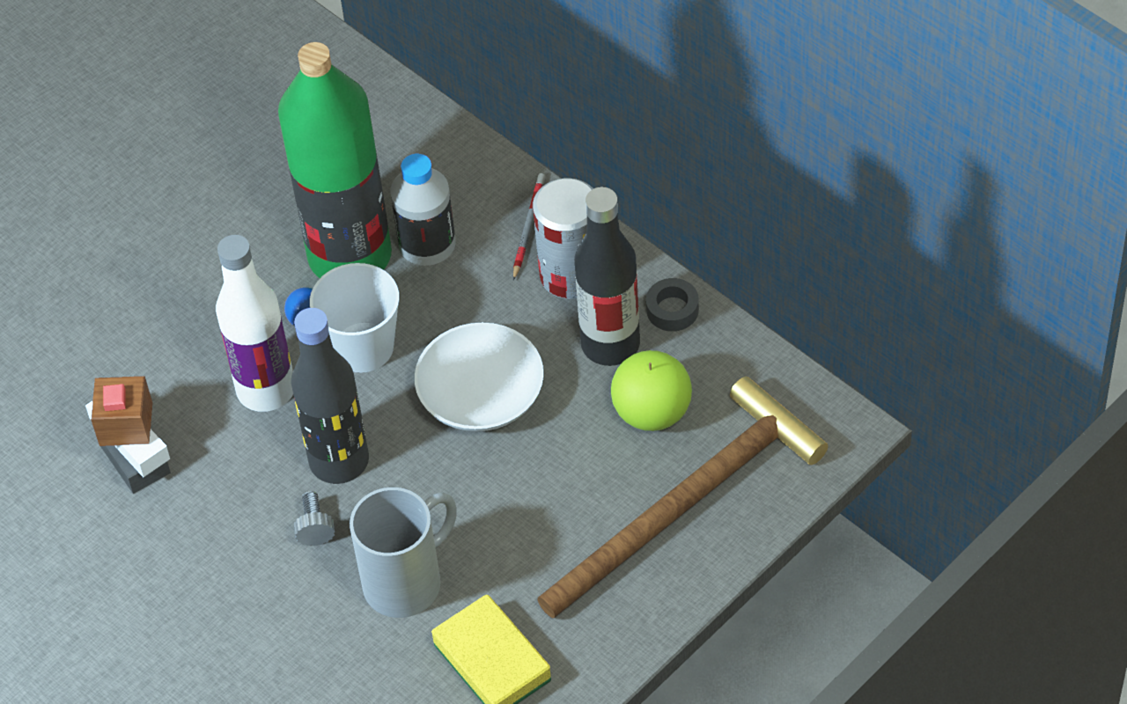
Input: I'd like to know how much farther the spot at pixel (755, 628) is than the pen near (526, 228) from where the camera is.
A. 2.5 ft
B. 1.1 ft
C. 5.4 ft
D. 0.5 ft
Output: A. 2.5 ft
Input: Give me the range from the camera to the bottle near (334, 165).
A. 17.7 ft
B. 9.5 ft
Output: B. 9.5 ft
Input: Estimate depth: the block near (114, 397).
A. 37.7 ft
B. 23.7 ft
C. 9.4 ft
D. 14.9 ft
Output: C. 9.4 ft
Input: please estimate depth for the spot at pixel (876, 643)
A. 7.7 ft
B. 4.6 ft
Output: A. 7.7 ft
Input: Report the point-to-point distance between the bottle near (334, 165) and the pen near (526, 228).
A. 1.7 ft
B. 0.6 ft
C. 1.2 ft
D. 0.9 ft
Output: D. 0.9 ft
